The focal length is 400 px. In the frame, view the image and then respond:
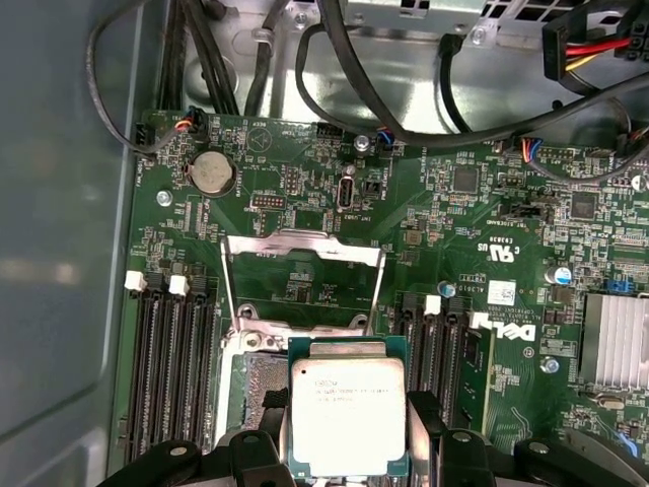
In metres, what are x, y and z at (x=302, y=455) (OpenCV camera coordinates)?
(-0.008, 0.072, 0.140)

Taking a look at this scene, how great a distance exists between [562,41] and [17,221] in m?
0.209

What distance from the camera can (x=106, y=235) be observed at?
7.27 inches

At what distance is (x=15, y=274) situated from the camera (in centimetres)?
13.2

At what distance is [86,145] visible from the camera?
16.4 cm

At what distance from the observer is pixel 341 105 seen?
210 mm

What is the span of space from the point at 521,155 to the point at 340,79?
0.326ft

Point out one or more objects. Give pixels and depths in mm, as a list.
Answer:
- cpu cover [301, 241]: 194 mm
- motherboard [486, 203]: 195 mm

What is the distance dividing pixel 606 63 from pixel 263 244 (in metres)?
0.197

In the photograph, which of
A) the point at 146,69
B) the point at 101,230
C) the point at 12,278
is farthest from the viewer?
the point at 146,69

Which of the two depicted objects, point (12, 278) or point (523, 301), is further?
point (523, 301)

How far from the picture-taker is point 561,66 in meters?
0.161

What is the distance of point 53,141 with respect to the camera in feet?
0.471

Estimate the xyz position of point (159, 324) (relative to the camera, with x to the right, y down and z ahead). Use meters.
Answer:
(-0.080, 0.036, 0.194)

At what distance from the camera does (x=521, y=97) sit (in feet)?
0.684

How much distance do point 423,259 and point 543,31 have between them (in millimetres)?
106

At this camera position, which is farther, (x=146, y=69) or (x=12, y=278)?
(x=146, y=69)

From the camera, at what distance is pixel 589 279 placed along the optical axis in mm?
193
